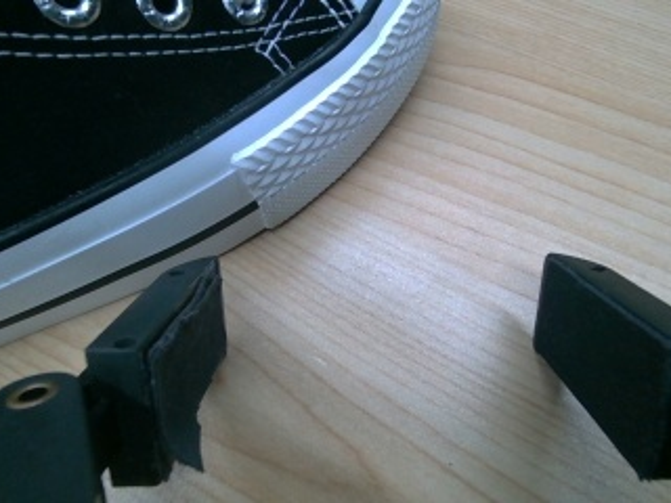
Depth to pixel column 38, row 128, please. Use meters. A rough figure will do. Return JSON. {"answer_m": 0.08}
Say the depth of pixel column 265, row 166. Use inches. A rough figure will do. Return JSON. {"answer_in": 4}
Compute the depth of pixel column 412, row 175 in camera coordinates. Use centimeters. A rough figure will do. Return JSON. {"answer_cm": 13}
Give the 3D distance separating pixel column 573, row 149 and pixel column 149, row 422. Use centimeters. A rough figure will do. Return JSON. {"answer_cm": 13}
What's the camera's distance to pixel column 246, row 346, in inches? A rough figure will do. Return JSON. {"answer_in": 4}
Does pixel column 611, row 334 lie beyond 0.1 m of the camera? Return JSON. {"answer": false}
